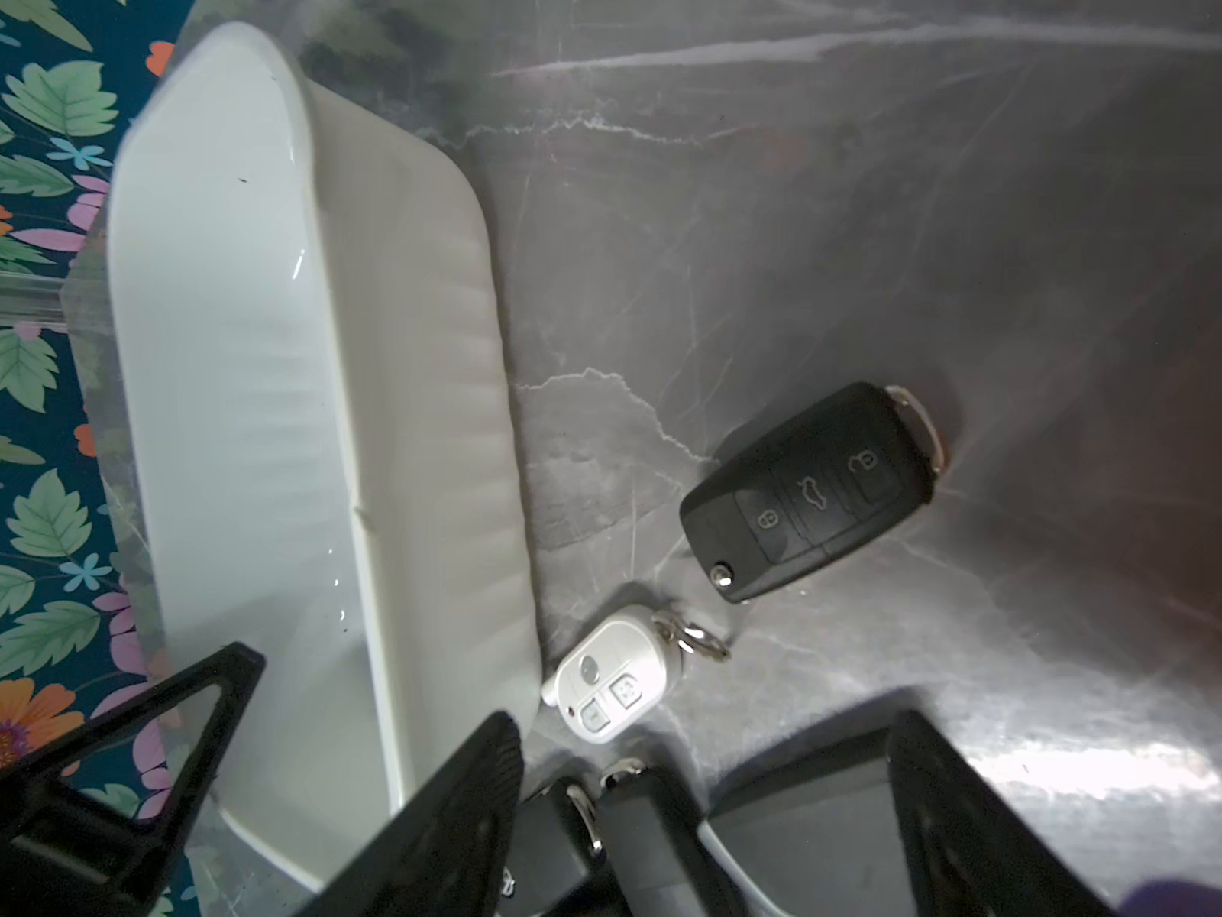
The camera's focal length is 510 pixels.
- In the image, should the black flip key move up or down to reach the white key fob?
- Down.
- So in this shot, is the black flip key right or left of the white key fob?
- Right.
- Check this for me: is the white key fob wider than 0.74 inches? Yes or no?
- Yes.
